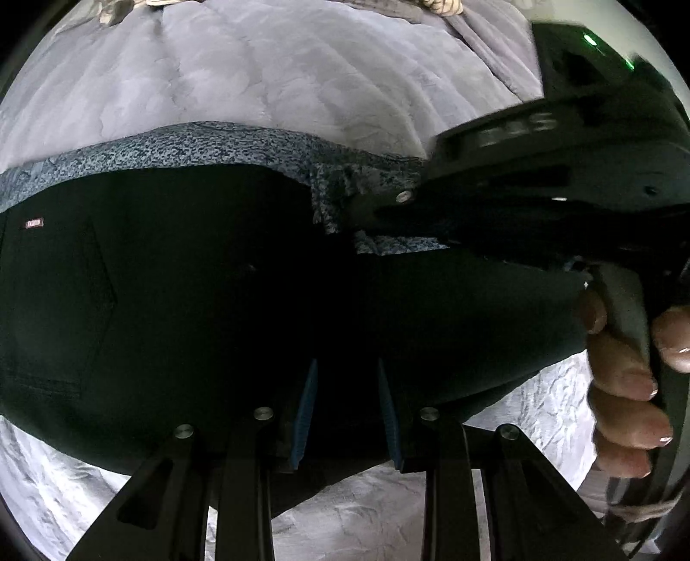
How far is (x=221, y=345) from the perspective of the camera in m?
0.12

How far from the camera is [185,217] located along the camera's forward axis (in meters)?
0.13

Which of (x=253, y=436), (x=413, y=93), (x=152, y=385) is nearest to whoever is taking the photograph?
(x=253, y=436)

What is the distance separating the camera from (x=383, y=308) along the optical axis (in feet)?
0.49

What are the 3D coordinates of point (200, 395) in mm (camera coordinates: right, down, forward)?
(-76, 52, 117)

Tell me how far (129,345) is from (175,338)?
0.03 meters

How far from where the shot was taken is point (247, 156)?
0.14m

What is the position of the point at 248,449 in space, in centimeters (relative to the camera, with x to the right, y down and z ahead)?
(-2.9, 4.5, 6.5)

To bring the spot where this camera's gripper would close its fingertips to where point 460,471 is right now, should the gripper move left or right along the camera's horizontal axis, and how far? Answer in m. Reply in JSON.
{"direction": "right", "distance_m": 0.030}

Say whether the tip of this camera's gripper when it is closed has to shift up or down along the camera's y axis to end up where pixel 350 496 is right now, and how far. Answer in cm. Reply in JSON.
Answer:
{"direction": "down", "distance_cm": 10.3}

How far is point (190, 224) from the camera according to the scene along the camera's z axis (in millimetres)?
128

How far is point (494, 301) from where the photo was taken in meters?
0.16

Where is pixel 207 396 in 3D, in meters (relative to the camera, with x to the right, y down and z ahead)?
(-0.072, 0.053, 0.118)

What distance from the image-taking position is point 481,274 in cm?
15.9

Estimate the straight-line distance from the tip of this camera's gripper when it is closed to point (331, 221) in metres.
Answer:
0.08

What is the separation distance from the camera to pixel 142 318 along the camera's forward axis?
113 mm

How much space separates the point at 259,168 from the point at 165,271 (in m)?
0.08

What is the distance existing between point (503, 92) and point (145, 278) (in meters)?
0.47

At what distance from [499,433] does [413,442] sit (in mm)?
29

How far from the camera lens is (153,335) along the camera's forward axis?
0.11 meters

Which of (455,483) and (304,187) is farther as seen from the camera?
(304,187)

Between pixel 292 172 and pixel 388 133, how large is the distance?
0.310ft

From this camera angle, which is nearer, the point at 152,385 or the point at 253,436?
the point at 253,436

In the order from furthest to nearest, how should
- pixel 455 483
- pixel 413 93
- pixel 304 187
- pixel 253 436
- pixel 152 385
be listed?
pixel 413 93 > pixel 304 187 > pixel 152 385 > pixel 253 436 > pixel 455 483

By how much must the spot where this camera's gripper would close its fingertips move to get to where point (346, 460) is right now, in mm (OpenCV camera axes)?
(0, 61, 2)

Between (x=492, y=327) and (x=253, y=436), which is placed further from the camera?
(x=492, y=327)

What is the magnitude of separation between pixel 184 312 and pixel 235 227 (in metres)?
0.05
